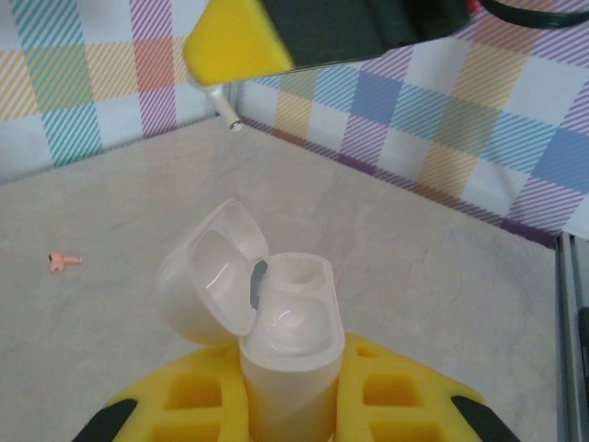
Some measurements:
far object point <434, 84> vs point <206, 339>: Point <434, 84>.
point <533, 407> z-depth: 13 inches.
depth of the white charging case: 3 inches.
